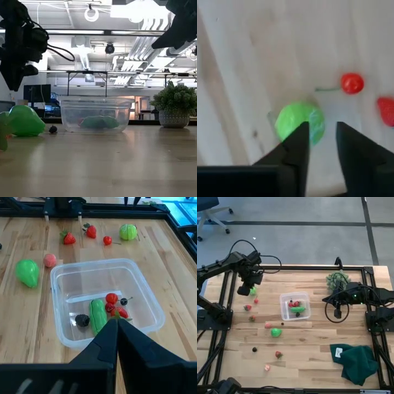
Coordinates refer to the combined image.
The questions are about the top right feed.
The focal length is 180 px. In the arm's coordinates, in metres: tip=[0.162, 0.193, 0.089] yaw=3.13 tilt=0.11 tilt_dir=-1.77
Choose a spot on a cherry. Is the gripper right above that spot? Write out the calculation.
Cherry: at (353, 82)
Spot straight below the gripper: (317, 95)
Offset right in the picture ≈ 0.037 m
Offset up in the picture ≈ 0.017 m
Picture right, in the arm's axes = (cos(yaw), sin(yaw)) = (cos(3.13), sin(3.13)) = (-1.000, 0.012)
Picture up, in the arm's axes = (-sin(yaw), cos(yaw)) = (-0.012, -1.000)
Move = offset right × picture right + offset up × picture up = 0.037 × (-1.000, 0.012) + 0.017 × (-0.012, -1.000) = (-0.037, -0.017) m
Goal = tip + move = (0.162, 0.193) + (-0.037, -0.017) = (0.125, 0.176) m
Distance to move = √((-0.037)² + (-0.017)²) = 0.041 m
Lined up (within 0.02 m)? 0.041 ≥ 0.02, so no
